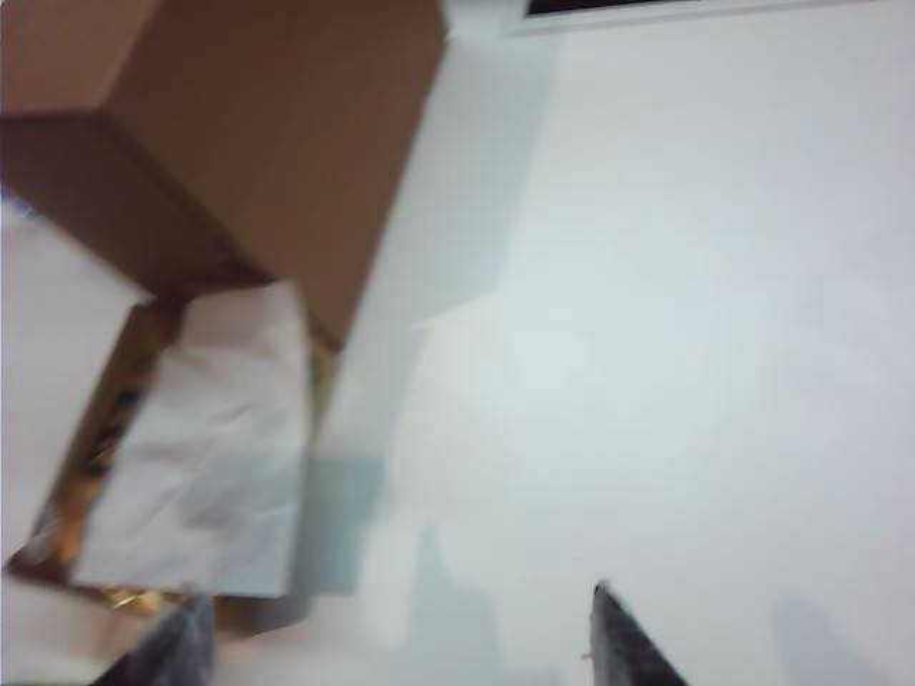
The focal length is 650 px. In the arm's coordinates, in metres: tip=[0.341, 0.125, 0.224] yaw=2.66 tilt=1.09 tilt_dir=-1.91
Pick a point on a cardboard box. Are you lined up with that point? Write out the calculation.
Cardboard box: pixel (218, 143)
Spot straight below the gripper: (570, 675)
Gap right in the image ≈ -0.105 m
Gap up in the image ≈ 0.170 m
Image right, in the arm's axes = (cos(yaw), sin(yaw)) = (cos(2.66), sin(2.66)) = (-0.886, 0.463)
Image up, in the arm's axes = (-sin(yaw), cos(yaw)) = (-0.463, -0.886)
Move = gap right · image right + gap up · image up = -0.105 · (-0.886, 0.463) + 0.170 · (-0.463, -0.886) = (0.014, -0.199) m
Target = tip + move = (0.341, 0.125) + (0.014, -0.199) = (0.355, -0.074) m
Length of the move = √(0.014² + (-0.199)²) = 0.199 m
Lined up (within 0.02 m)? 0.199 ≥ 0.02, so no
